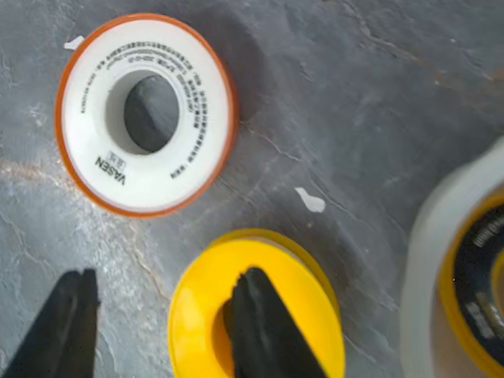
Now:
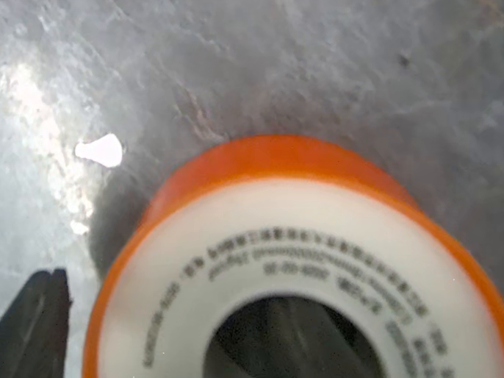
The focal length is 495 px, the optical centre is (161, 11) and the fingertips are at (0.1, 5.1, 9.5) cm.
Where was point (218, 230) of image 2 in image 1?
[110, 47]
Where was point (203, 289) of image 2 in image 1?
[105, 74]
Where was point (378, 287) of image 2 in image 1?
[172, 60]
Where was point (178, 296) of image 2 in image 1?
[95, 78]
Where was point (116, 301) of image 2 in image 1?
[70, 83]
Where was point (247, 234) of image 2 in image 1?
[121, 47]
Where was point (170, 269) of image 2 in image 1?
[91, 67]
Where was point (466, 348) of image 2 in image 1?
[209, 81]
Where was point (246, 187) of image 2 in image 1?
[121, 26]
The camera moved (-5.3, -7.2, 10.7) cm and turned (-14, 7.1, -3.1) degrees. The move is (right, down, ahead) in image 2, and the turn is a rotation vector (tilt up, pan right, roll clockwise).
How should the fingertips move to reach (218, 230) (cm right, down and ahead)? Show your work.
Same point in image 1: (110, 47)
Lens distortion: small
Without the rotation = (110, 47) rotated by (14, -7.1, 3.1) degrees = (47, -80)
Shift in y = -80 - 230 = -310 px
Pixels from centre = -80 - 11 = -91 px
Depth = (focal length · move down - pixels from centre · move ahead) / shift = (495 · (-7.2) - (-91) · 10.7) / (-310) = (-3564 - (-973.7)) / (-310) = -2590.3 / (-310) = 8.4 cm
Right of the camera ≈ 1.0 cm
Down from the camera ≈ 3.5 cm
Offset = (right, down, depth) - fingertips = (1.0, 3.5, 8.4) - (0.1, 5.1, 9.5) = (0.9, -1.6, -1.1) cm
Would closing now pinch that exact spot? no
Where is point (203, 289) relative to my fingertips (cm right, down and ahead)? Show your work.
Same point in image 1: (105, 74)
Lens distortion: small
Without the rotation = (105, 74) rotated by (14, -7.1, 3.1) degrees = (41, -53)
Shift in y = -53 - 289 = -342 px
Pixels from centre = -53 - 11 = -64 px
Depth = (focal length · move down - pixels from centre · move ahead) / shift = (495 · (-7.2) - (-64) · 10.7) / (-342) = (-3564 - (-684.8)) / (-342) = -2879.2 / (-342) = 8.4 cm
Right of the camera ≈ 0.7 cm
Down from the camera ≈ 4.4 cm
Offset = (right, down, depth) - fingertips = (0.7, 4.4, 8.4) - (0.1, 5.1, 9.5) = (0.6, -0.7, -1.1) cm
Would closing now pinch that exact spot? maybe
